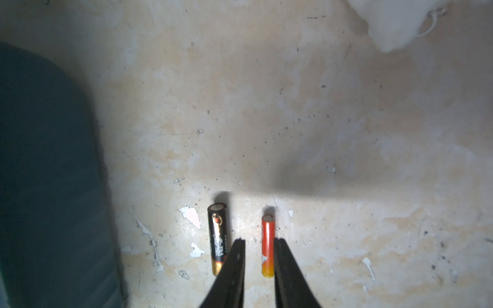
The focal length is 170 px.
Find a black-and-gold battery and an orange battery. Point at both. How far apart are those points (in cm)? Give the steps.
Black-and-gold battery: pixel (219, 238), depth ≈ 12.2 cm
Orange battery: pixel (267, 247), depth ≈ 12.6 cm
Gap across the image ≈ 3.5 cm
Depth gap = 12.6 - 12.2 = 0.4 cm
Straight-line distance = sqrt(gap across the image^2 + depth gap^2) = sqrt(3.5^2 + 0.4^2) = 3.5 cm
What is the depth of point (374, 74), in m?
0.115
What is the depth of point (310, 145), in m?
0.124
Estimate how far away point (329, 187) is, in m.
0.127
